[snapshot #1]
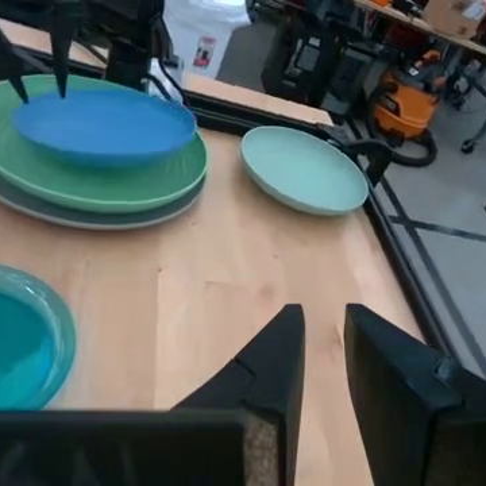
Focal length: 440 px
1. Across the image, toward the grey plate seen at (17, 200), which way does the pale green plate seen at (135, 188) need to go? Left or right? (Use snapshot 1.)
Left
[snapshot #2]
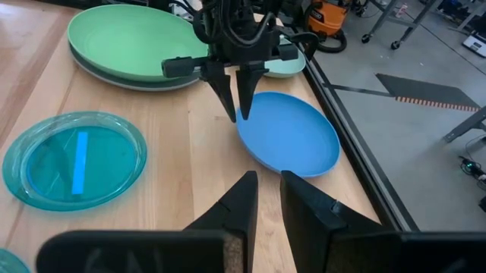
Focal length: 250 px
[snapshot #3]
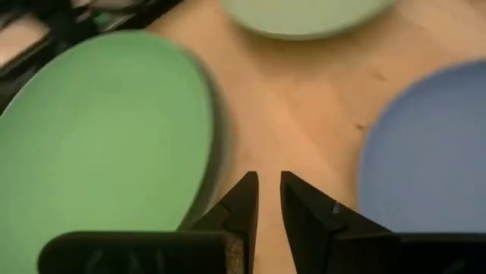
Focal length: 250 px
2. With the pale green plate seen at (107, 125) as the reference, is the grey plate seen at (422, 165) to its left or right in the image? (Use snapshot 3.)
Right
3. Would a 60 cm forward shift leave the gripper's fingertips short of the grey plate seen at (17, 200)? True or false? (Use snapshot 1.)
False
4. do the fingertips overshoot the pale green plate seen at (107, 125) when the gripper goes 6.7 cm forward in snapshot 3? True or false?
False
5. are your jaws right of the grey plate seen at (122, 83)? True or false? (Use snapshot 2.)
True
